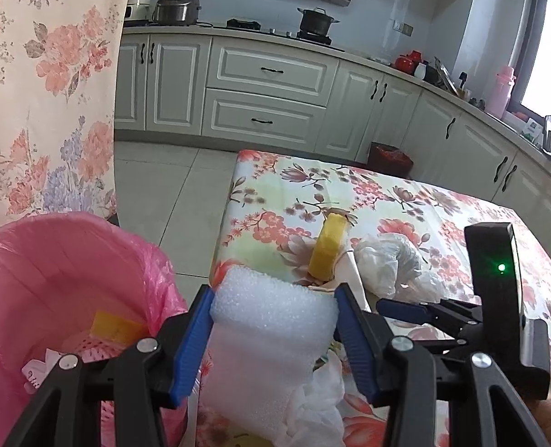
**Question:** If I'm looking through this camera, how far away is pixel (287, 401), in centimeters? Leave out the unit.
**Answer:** 13.2

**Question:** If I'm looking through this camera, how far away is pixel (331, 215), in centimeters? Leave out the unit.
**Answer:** 30.9

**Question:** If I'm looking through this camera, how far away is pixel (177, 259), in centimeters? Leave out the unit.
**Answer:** 105.1

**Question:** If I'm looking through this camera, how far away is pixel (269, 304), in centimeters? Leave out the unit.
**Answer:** 11.8

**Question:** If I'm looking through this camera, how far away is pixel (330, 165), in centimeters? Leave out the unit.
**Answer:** 52.4

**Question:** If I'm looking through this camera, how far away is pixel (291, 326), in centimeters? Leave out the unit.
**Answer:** 11.4

